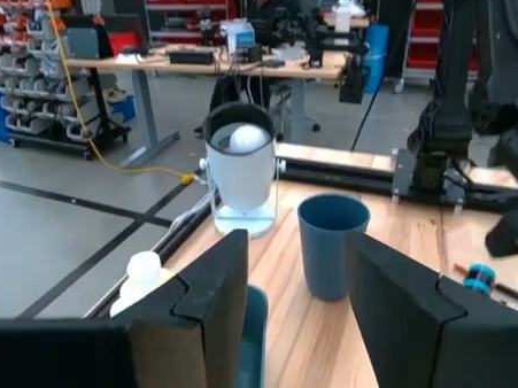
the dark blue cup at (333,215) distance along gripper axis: 34.1 centimetres
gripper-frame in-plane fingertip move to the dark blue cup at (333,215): 7.9 centimetres to the right, 14.5 centimetres down
